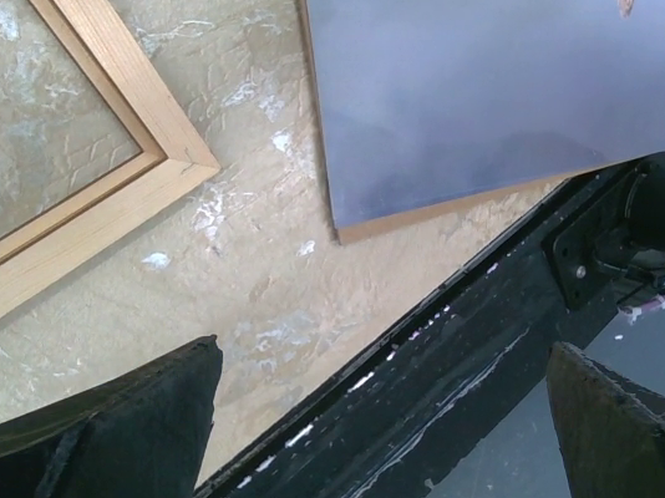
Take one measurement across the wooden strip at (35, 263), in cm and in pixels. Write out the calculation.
Physical size ≈ 1.4 cm
Opposite edges: (26, 249), (49, 285)
Size in pixels = √((49 - 26)² + (285 - 249)²) = 43 px
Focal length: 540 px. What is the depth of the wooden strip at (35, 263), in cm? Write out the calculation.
Depth = focal length × physical size / size in pixels = 540 × 1.4 / 43 = 17.6 cm
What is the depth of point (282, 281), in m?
0.27
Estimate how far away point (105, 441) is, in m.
0.09
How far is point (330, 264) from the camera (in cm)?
27.9
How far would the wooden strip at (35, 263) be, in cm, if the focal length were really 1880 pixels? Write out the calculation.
Depth = focal length × physical size / size in pixels = 1880 × 1.4 / 43 = 61.2 cm
